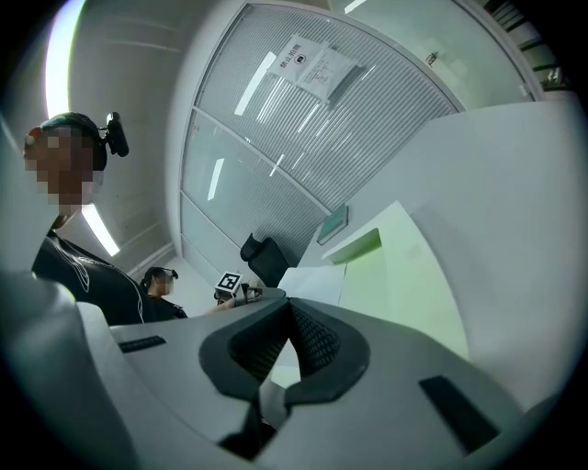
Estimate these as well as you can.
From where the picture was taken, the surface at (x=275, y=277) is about 53.9 inches away.
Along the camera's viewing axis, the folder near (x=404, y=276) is 5.0 inches out.
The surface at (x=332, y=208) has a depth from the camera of 38.2 inches.
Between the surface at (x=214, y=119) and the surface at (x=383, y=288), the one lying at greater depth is the surface at (x=214, y=119).
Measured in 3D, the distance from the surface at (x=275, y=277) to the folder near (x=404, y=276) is 53.0 inches.
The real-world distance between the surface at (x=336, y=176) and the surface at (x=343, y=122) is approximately 13.2 inches.
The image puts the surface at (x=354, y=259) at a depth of 13.7 inches.
